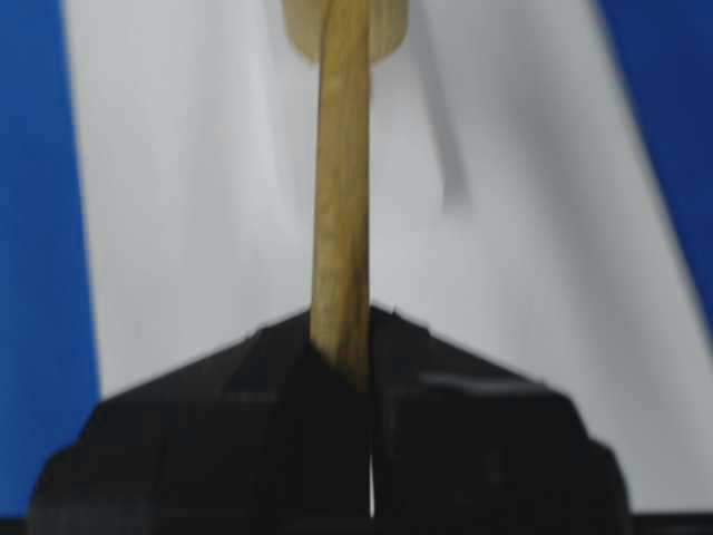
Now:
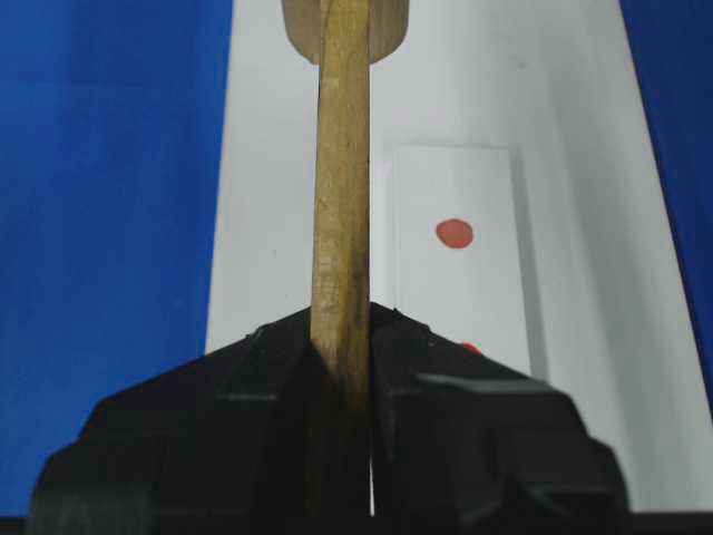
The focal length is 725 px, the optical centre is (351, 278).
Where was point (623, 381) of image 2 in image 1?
[493, 17]
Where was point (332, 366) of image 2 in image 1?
moved
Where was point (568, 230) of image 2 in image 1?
out of view
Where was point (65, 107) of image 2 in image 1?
out of view
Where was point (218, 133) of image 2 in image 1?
out of view
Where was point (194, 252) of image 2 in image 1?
out of view
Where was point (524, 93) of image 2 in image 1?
out of view
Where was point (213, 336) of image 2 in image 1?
[91, 44]
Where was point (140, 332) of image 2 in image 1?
[21, 56]
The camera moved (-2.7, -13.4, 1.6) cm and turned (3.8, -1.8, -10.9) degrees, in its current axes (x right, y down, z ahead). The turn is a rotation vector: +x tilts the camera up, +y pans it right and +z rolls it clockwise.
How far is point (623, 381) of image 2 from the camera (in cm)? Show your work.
In image 1: (493, 17)
Lens distortion: small
Without the rotation = (493, 17) rotated by (-3.8, 1.8, 10.9) degrees = (555, 101)
Parallax in y = 101 − 381 = -280 px
Pixels from centre = 101 − 278 = -177 px
Depth = (focal length × move down − pixels from centre × move ahead) / parallax = (725 × (-13.4) − (-177) × 1.6) / (-280) = (-9715 − (-283.2)) / (-280) = -9431.8 / (-280) = 33.7 cm
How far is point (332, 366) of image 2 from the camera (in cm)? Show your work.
In image 1: it moved, so can't triangulate
Estimated depth ≈ 12.2 cm
